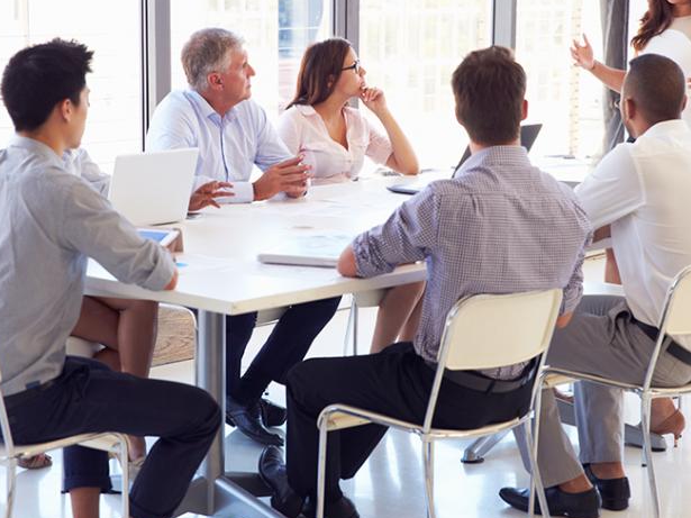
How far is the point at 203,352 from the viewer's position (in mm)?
3200

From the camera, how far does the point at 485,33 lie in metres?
6.59

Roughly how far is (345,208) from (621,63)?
351 centimetres

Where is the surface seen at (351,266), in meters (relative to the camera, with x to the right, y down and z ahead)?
(0.01, 0.02, 2.90)

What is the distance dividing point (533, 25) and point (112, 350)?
4.00 metres

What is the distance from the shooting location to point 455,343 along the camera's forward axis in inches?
107

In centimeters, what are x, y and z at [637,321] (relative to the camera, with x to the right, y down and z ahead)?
(75, 16, 332)

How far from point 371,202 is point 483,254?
121cm

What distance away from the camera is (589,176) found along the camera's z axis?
11.0 ft

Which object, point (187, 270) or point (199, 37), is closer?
point (187, 270)

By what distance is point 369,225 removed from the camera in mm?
3556

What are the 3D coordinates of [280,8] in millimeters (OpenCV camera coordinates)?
(-282, -1082, 5539)

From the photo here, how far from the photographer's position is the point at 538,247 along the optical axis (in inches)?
112

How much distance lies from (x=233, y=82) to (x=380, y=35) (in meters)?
2.04

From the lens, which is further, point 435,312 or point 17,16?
point 17,16

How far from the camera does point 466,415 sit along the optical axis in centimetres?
287

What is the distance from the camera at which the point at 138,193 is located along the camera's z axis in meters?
3.39

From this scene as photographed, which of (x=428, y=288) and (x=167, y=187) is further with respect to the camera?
(x=167, y=187)

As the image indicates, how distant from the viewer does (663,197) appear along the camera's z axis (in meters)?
3.22

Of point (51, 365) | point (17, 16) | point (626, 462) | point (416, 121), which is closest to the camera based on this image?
point (51, 365)

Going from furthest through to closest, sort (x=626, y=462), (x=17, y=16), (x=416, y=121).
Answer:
(x=416, y=121) > (x=17, y=16) > (x=626, y=462)

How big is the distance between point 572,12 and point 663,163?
389cm

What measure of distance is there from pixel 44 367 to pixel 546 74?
477 centimetres
